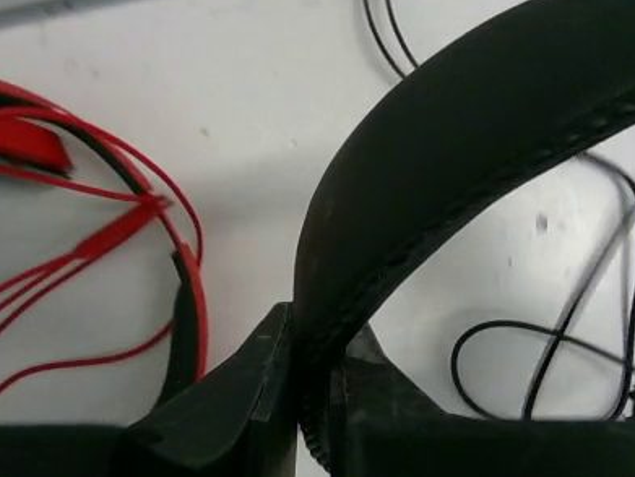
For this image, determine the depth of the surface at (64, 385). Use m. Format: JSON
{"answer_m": 0.312}
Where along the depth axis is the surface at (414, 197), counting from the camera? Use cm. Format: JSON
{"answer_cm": 8.9}
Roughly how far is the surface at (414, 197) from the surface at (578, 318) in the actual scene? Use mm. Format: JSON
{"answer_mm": 268}
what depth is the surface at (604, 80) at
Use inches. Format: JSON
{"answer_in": 3.0}
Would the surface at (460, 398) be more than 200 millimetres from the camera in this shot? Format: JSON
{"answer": true}
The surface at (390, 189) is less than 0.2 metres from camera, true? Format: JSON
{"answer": true}
